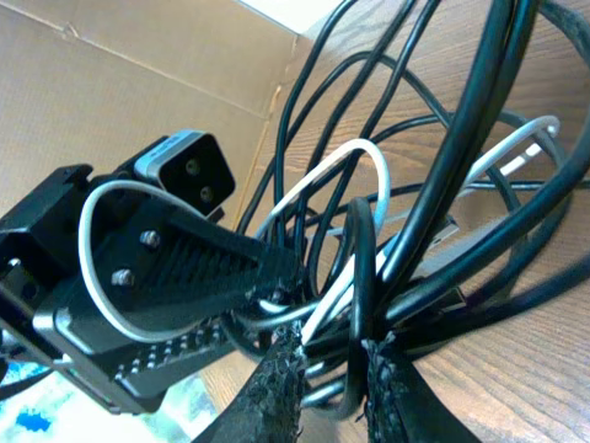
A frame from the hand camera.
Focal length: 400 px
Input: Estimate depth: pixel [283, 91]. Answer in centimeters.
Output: about 91.0 centimeters
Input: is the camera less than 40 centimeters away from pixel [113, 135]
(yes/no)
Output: no
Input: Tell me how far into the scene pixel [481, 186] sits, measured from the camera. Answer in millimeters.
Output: about 321 millimeters
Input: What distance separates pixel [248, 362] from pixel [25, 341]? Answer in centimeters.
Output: about 53.5 centimeters
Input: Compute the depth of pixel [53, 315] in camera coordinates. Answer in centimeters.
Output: about 13.5 centimeters
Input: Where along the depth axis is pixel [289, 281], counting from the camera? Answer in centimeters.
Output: about 14.3 centimeters
